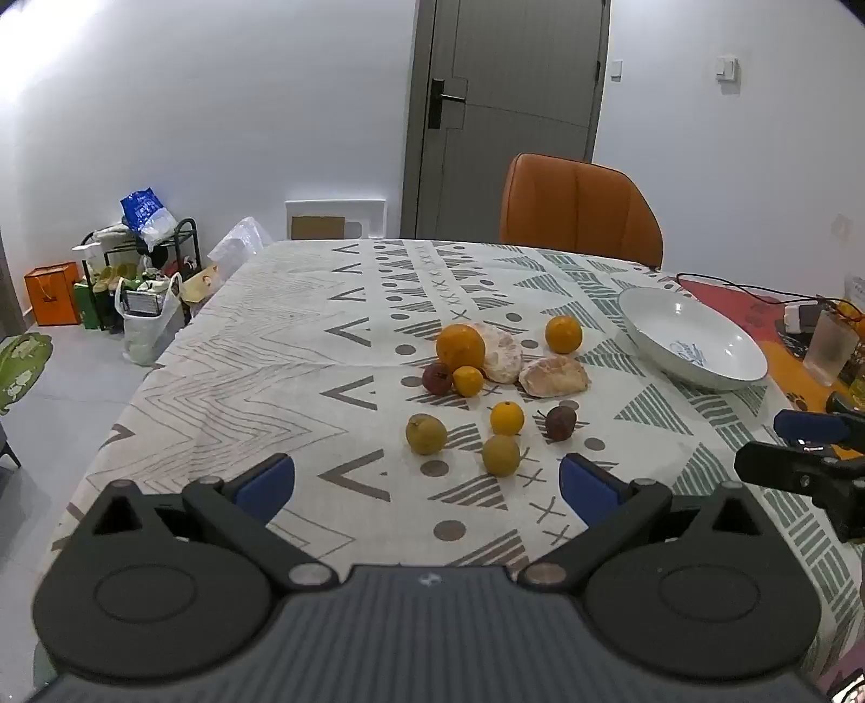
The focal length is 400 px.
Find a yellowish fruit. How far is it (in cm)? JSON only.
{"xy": [506, 418], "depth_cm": 28.3}
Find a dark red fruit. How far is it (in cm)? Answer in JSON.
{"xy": [437, 377], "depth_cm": 31.5}
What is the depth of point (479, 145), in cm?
161.7
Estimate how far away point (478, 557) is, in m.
0.204
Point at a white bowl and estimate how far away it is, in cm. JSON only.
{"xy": [680, 333], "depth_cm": 44.9}
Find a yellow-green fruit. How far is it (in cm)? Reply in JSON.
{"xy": [425, 430], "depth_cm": 26.0}
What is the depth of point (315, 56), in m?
1.303
